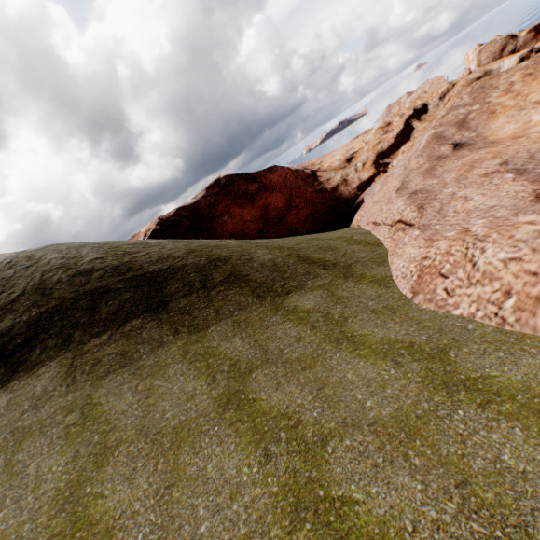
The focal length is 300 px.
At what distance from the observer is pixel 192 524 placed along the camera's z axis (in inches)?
168

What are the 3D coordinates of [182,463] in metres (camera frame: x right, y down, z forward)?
(-1.57, 3.46, 5.42)

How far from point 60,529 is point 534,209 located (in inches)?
466

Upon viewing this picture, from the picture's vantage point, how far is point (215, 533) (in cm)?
399

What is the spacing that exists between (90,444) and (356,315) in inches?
285

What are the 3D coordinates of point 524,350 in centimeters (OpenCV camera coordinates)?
(458, 144, 530)

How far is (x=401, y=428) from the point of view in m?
4.60

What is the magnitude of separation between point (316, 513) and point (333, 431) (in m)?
1.39

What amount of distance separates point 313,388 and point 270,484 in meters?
2.22

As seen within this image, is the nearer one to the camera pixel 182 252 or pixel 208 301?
pixel 208 301

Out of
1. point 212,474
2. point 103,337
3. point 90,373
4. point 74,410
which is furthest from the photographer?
point 103,337

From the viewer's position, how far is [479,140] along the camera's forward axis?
57.5 feet

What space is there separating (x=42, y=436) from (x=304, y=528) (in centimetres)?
694

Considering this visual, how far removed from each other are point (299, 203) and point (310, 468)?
26.3 meters

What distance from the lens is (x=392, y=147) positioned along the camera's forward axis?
35.6 meters

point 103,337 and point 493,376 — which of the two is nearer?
point 493,376

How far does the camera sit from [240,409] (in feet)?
20.8

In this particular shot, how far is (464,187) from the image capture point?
477 inches

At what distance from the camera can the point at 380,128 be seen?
41.8 meters

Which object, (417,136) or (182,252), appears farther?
(417,136)

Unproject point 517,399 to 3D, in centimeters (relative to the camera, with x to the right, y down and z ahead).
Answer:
(366, 191, 437)

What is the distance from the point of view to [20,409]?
8346 millimetres

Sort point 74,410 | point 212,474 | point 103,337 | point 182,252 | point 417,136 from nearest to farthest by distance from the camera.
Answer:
point 212,474 < point 74,410 < point 103,337 < point 182,252 < point 417,136
